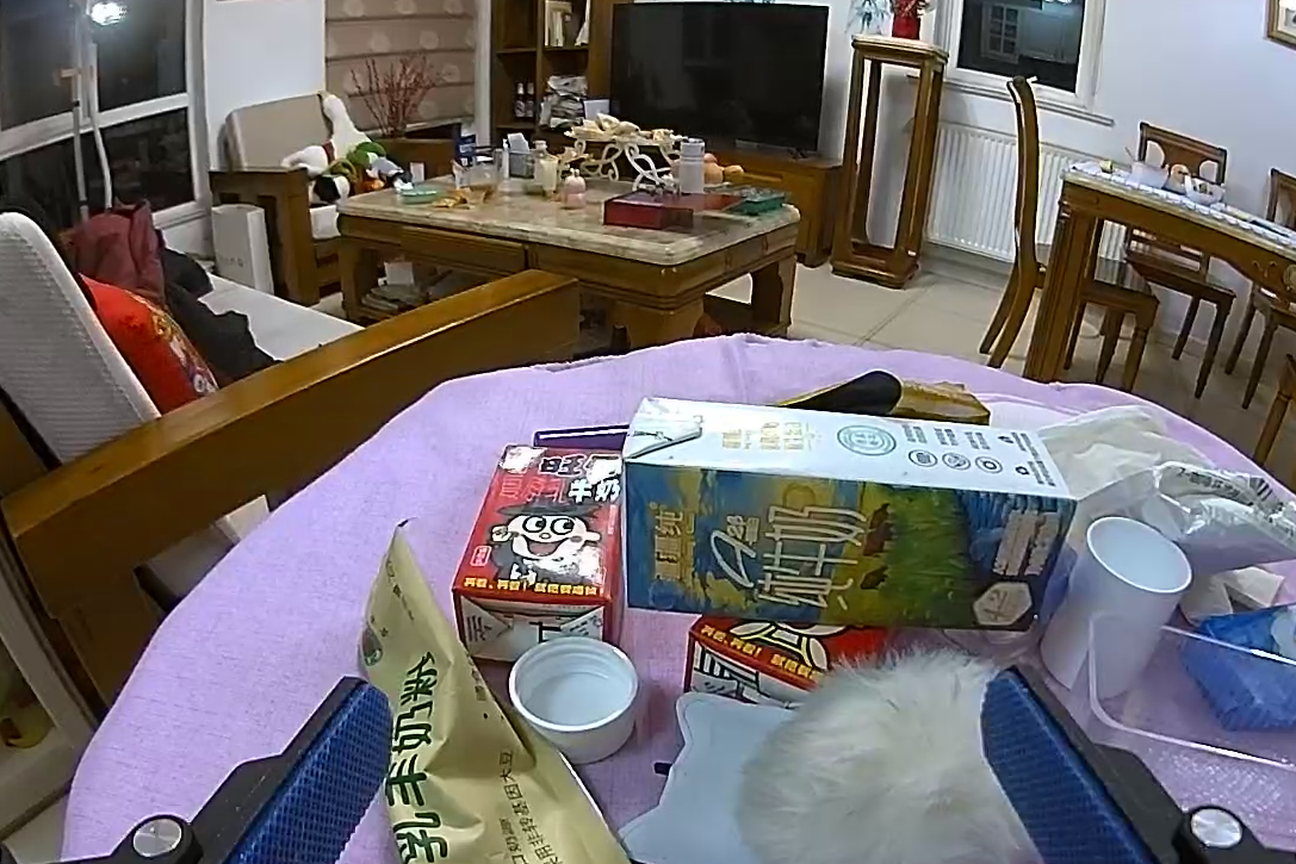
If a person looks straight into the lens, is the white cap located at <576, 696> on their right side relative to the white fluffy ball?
yes
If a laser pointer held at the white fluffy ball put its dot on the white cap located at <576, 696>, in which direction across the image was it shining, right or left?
left
